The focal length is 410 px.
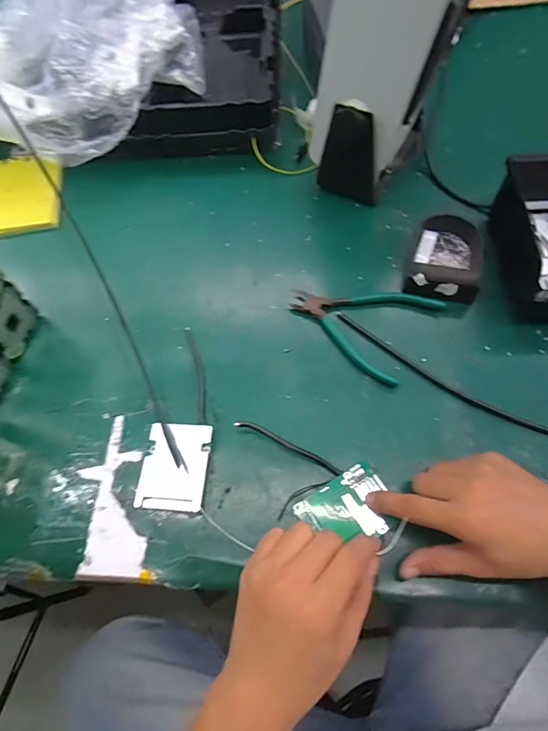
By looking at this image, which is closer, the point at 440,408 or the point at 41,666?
the point at 440,408

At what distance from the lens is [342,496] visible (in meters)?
0.366

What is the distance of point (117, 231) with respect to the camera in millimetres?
528

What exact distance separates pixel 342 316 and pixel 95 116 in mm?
391

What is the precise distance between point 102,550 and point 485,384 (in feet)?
1.282

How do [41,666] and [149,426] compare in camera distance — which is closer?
[149,426]

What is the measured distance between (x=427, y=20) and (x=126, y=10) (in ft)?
1.352

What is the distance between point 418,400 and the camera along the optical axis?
0.404m

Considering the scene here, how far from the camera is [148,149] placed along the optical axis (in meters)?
0.561

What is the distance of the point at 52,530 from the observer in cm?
37.6

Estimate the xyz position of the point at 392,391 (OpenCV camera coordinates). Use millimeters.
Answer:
(121, 26, 411)

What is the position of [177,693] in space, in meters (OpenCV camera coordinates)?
(-0.112, 0.380, 0.478)

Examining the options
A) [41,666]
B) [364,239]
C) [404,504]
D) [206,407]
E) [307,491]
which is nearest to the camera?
[404,504]

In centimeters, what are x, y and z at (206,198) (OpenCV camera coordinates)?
(-9.0, -22.5, 54.5)

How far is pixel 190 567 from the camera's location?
0.356 metres

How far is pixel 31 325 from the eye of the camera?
18.48 inches

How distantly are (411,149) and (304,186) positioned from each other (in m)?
0.149

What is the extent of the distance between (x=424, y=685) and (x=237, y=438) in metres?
0.345

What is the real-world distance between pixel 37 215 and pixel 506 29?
758 mm

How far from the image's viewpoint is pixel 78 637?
2.855 feet

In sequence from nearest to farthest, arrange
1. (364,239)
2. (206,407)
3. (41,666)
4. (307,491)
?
(307,491) → (206,407) → (364,239) → (41,666)

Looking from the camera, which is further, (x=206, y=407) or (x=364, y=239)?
(x=364, y=239)

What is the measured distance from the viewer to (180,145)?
22.05 inches
